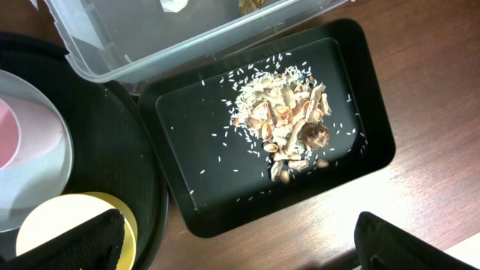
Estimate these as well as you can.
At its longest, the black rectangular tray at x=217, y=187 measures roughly 0.276 metres.
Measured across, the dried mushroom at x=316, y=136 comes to 0.032 metres.
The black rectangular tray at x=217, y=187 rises 0.035 metres from the work surface.
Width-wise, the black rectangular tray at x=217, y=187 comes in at 0.197 metres.
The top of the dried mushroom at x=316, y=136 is 0.031 metres above the work surface.
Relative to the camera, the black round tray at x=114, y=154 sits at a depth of 0.298 metres.
